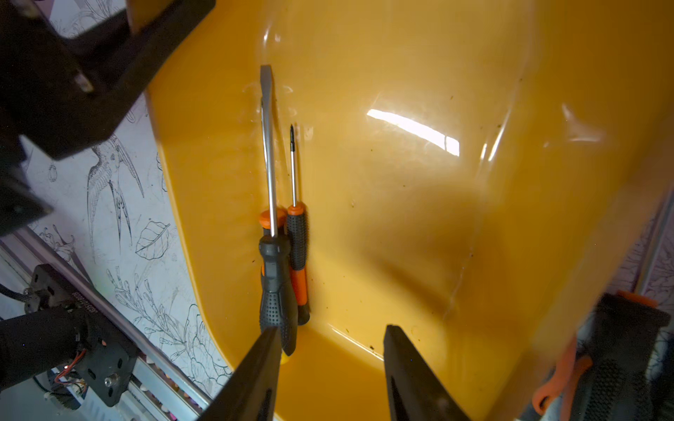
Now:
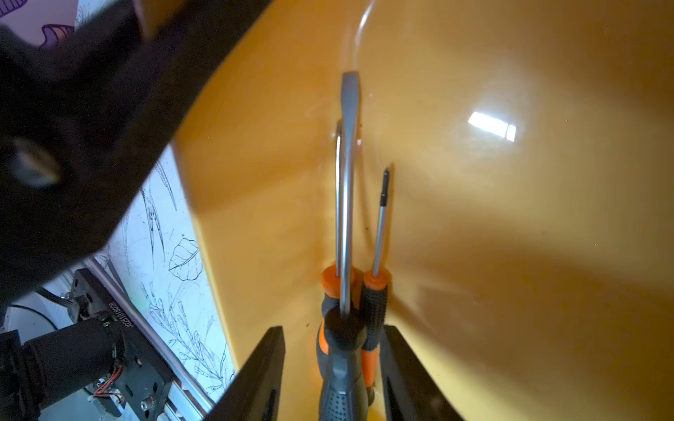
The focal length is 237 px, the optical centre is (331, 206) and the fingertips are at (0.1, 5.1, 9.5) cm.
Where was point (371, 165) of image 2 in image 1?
[285, 128]
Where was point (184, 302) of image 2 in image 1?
[150, 279]
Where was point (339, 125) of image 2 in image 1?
[262, 100]
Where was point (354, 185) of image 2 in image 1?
[273, 140]
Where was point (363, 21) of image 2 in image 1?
[267, 33]
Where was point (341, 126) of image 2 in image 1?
[262, 101]
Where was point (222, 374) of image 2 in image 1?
[185, 338]
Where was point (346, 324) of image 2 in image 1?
[274, 238]
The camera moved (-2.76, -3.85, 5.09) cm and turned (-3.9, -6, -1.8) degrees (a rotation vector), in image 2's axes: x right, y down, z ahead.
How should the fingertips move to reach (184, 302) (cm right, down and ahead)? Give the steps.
Match in image 1: (150, 279)
Lens distortion: small
With the camera's turn undone = (150, 279) rotated by (3.9, 6, 1.8) degrees = (187, 252)
Parallax in y = 252 − 302 = -50 px
Pixels from centre = 252 − 206 = 46 px
Depth = (focal length × move down − pixels from centre × move ahead) ÷ parallax = (237 × (-3.85) − 46 × 5.09) ÷ (-50) = (-912.45 − 234.14) ÷ (-50) = -1146.59 ÷ (-50) = 22.9 cm
Right of the camera ≈ -14.2 cm
Down from the camera ≈ 8.7 cm
Offset = (right, down, depth) − fingertips = (-14.2, 8.7, 22.9) − (0.1, 5.1, 9.5) = (-14.3, 3.6, 13.4) cm
Would closing now pinch that exact spot? no
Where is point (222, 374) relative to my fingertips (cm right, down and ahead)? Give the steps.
Match in image 1: (185, 338)
Lens distortion: small
With the camera's turn undone = (185, 338) rotated by (3.9, 6, 1.8) degrees = (218, 307)
Parallax in y = 307 − 374 = -67 px
Pixels from centre = 307 − 206 = 101 px
Depth = (focal length × move down − pixels from centre × move ahead) ÷ parallax = (237 × (-3.85) − 101 × 5.09) ÷ (-67) = (-912.45 − 514.09) ÷ (-67) = -1426.54 ÷ (-67) = 21.3 cm
Right of the camera ≈ -9.8 cm
Down from the camera ≈ 14.1 cm
Offset = (right, down, depth) − fingertips = (-9.8, 14.1, 21.3) − (0.1, 5.1, 9.5) = (-9.9, 9.0, 11.8) cm
Would closing now pinch that exact spot? no
